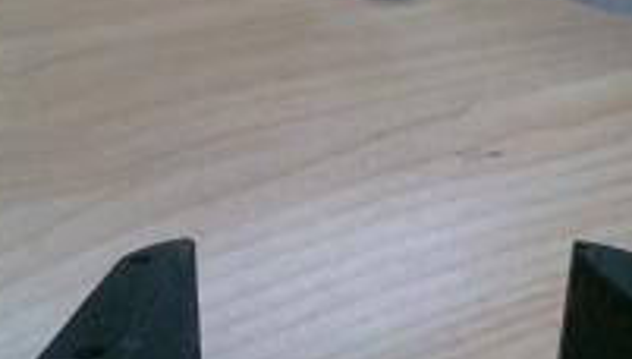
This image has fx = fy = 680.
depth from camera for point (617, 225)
22.7 cm
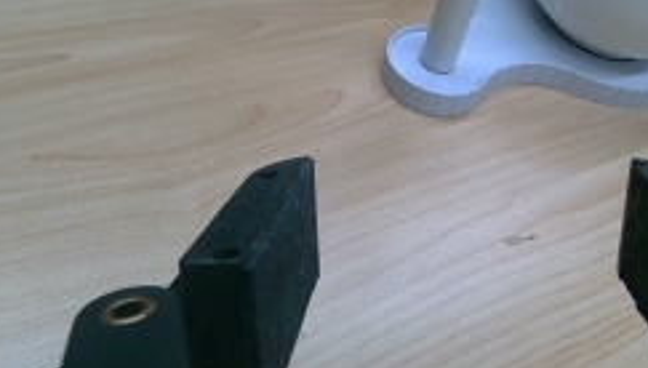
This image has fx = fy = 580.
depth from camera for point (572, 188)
28.6 cm
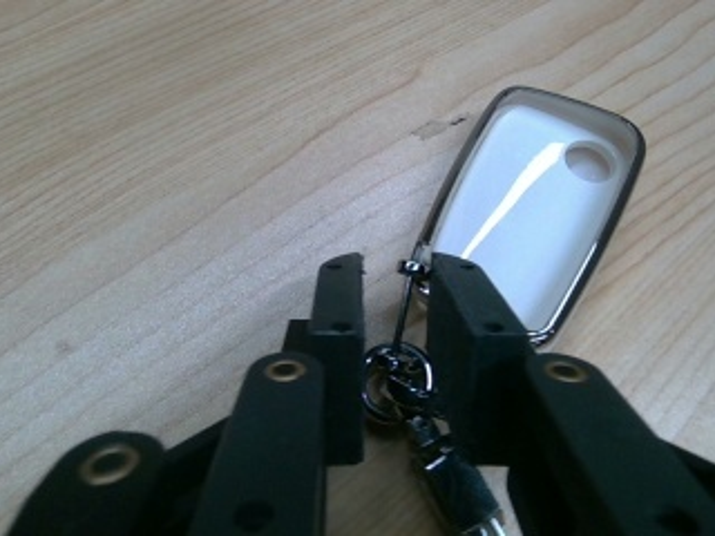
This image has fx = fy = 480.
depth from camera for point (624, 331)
12.0 cm
